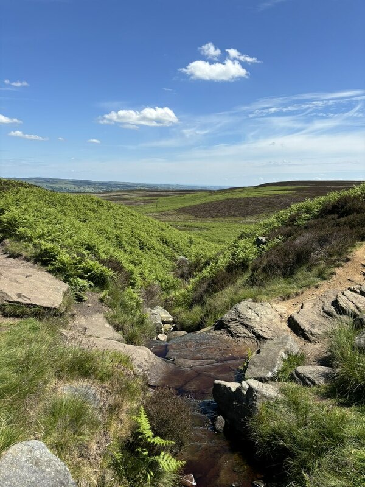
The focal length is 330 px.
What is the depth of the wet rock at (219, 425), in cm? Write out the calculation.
Edge pixels: (219, 415), (219, 432)
Actual size ≈ 32.2 cm
Apparent size = 432 − 415 = 17 px
Depth = focal length × actual size / apparent size = 330 × 32.2 / 17 = 625.1 cm
